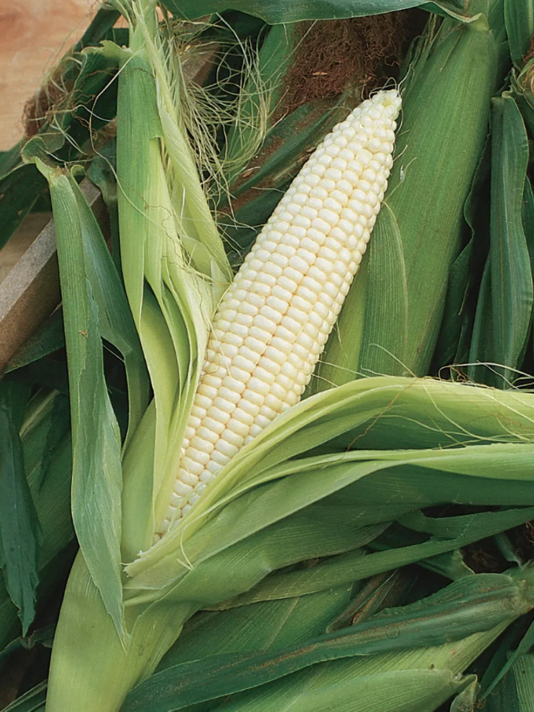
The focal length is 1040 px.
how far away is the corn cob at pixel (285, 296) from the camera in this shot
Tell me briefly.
Its depth is about 39.5 centimetres.
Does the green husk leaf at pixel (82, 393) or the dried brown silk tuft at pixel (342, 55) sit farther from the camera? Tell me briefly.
I think the dried brown silk tuft.
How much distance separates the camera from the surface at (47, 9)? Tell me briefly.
Close to 58.0 centimetres.
